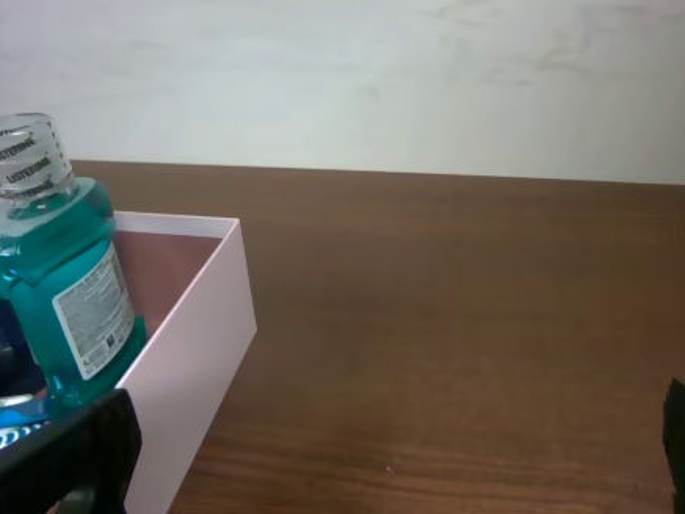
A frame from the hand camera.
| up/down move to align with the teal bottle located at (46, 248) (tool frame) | Down: 1.4 in. |
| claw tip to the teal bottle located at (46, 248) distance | 8.5 in. |
